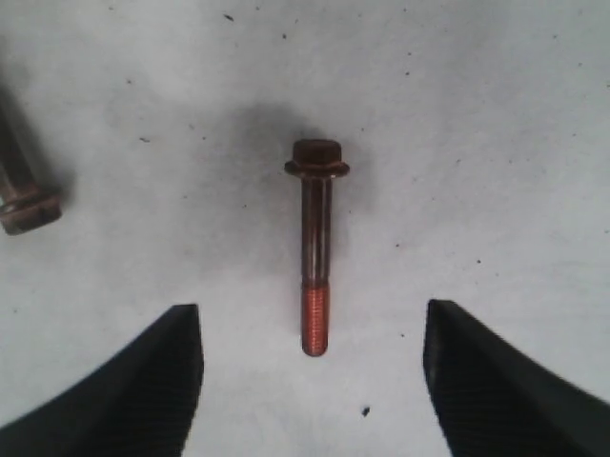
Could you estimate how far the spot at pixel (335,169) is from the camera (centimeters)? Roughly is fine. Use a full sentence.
From where the picture was taken, the spot at pixel (335,169) is about 15 centimeters away.
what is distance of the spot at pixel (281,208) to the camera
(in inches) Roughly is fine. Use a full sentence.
The spot at pixel (281,208) is at a depth of 7 inches.
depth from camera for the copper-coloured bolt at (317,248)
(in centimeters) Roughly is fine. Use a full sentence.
Measured from the camera, the copper-coloured bolt at (317,248) is 16 centimeters away.
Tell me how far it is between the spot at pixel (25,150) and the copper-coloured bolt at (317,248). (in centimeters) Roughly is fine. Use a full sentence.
The distance separating the spot at pixel (25,150) and the copper-coloured bolt at (317,248) is roughly 10 centimeters.
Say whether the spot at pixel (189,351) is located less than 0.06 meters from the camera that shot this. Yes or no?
No
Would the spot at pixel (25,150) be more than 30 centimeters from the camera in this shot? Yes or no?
No
